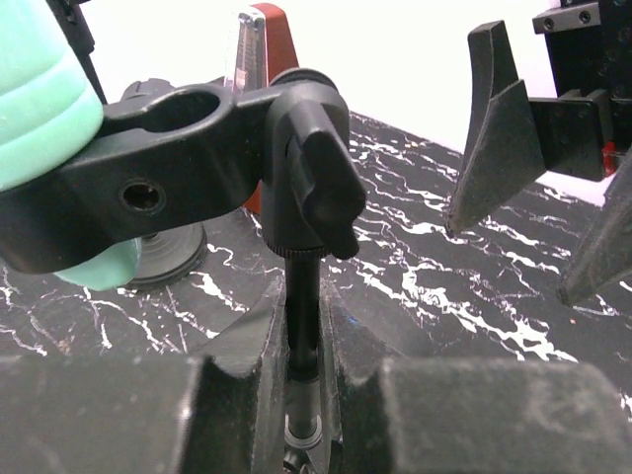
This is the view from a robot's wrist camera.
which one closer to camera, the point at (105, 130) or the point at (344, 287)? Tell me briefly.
Should be the point at (105, 130).

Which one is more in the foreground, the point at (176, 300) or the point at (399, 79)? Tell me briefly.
It looks like the point at (176, 300) is nearer.

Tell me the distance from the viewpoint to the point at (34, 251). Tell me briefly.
It's 0.072 m away.

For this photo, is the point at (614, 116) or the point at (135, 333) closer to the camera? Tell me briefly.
The nearer one is the point at (614, 116).

